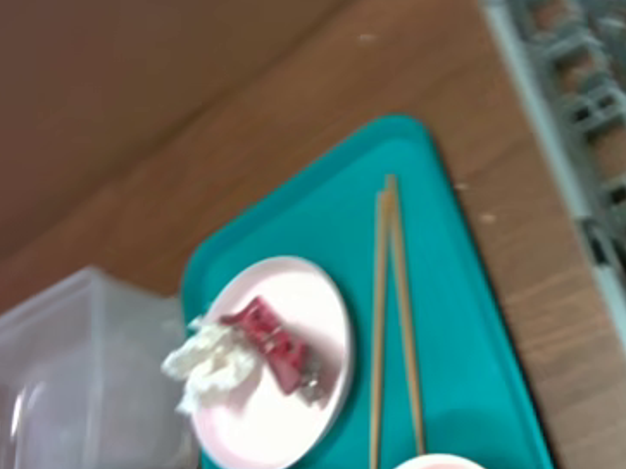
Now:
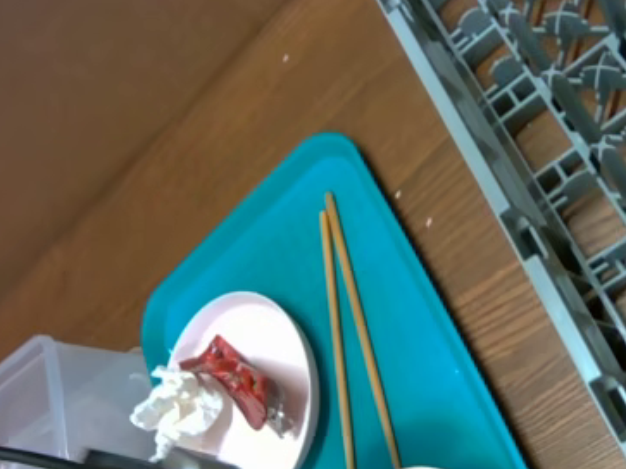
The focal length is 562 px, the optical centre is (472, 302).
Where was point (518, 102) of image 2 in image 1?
[600, 113]
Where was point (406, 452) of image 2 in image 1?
[432, 440]
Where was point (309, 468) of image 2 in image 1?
[332, 440]
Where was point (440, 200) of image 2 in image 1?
[504, 198]
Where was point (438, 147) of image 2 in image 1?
[511, 146]
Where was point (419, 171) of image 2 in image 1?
[487, 167]
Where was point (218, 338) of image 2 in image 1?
[259, 299]
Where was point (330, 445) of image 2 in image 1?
[356, 421]
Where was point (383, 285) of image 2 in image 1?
[434, 272]
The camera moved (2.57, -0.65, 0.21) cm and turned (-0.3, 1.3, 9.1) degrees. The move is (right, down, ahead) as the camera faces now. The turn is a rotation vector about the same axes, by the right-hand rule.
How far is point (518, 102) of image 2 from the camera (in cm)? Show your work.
Same point in image 1: (600, 113)
Lens distortion: small
With the camera's turn undone = (600, 113) rotated by (0.3, -1.3, -9.1) degrees = (555, 94)
Parallax in x = 555 - 518 = 37 px
Pixels from centre = 555 - 472 = 83 px
Depth = (focal length * move right - pixels from centre * move ahead) / parallax = (562 * 2.57 - 83 * 0.21) / 37 = (1444.34 - 17.43) / 37 = 1426.91 / 37 = 38.6 cm
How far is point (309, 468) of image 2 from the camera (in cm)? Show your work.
Same point in image 1: (332, 440)
Lens distortion: small
With the camera's turn undone = (332, 440) rotated by (0.3, -1.3, -9.1) degrees = (342, 459)
Parallax in x = 342 - 309 = 33 px
Pixels from centre = 342 - 472 = -130 px
Depth = (focal length * move right - pixels from centre * move ahead) / parallax = (562 * 2.57 - (-130) * 0.21) / 33 = (1444.34 - (-27.3)) / 33 = 1471.64 / 33 = 44.6 cm
